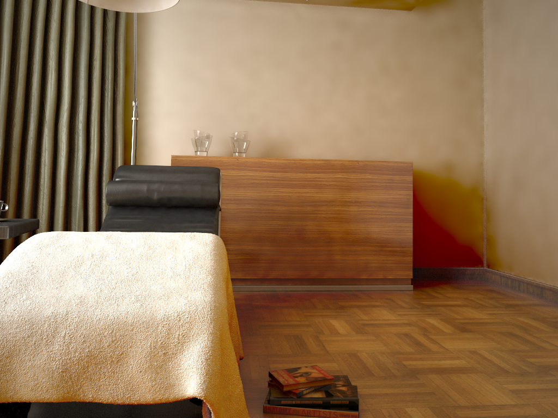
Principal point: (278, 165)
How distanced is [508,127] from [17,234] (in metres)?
3.30

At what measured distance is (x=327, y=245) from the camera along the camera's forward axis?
3.28 m

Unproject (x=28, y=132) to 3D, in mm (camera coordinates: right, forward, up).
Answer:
(-1531, 2943, 203)

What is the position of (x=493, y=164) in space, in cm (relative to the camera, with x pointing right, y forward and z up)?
(169, 379, 1)

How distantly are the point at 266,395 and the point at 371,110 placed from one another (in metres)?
2.73

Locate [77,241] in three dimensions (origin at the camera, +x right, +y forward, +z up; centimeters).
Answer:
(-60, 143, -23)

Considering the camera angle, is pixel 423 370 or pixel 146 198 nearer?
pixel 423 370

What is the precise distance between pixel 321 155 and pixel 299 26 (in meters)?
1.03

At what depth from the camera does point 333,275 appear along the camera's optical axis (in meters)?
3.28

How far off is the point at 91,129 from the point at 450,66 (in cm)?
281

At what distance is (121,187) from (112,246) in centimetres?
106

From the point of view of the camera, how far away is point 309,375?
1.51m

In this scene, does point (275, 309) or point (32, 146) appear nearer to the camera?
point (275, 309)

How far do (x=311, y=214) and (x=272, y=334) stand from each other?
1180 millimetres

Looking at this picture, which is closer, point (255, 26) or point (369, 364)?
point (369, 364)

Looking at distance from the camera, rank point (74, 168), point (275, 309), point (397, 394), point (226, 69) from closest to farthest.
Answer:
point (397, 394) → point (275, 309) → point (74, 168) → point (226, 69)

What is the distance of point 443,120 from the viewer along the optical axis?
12.8 ft

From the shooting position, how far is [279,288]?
3.24 meters

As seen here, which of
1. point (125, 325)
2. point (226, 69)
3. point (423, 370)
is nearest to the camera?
point (125, 325)

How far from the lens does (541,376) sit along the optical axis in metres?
1.75

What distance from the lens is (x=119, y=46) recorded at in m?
3.41

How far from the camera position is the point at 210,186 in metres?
2.47

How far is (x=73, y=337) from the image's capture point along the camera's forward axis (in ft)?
3.53
